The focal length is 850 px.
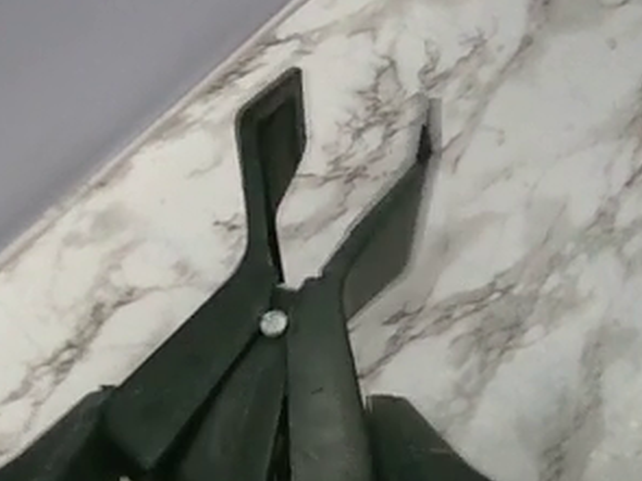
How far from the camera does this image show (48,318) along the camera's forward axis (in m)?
0.503

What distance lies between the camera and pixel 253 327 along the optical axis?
5.34 inches

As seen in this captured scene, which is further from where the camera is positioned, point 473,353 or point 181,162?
point 181,162

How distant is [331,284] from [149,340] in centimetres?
36.2

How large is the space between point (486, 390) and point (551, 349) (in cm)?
4.0

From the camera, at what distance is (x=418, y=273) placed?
47.2 cm

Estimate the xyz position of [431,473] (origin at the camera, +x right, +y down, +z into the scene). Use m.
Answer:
(0.013, 0.028, 0.102)

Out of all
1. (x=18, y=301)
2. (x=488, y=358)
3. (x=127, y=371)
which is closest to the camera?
(x=488, y=358)

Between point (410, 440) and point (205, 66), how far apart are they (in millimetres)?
471

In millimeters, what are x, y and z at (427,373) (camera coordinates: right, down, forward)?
(56, 70, 447)

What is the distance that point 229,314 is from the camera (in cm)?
13.8

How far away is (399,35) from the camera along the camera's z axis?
1.777 feet

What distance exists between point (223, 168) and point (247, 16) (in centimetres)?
10.7

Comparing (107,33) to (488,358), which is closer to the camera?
(488,358)

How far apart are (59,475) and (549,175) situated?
0.418 m

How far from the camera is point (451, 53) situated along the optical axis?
529 millimetres

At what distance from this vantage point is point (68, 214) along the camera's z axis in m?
0.532

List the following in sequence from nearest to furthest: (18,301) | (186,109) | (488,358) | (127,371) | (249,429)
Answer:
(249,429) < (488,358) < (127,371) < (18,301) < (186,109)

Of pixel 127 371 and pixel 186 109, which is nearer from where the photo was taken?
pixel 127 371

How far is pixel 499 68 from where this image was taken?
0.518m

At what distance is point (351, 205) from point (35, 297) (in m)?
0.199

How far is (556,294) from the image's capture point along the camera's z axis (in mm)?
453

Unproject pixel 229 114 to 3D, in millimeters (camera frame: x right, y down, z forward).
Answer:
(-58, -78, 540)
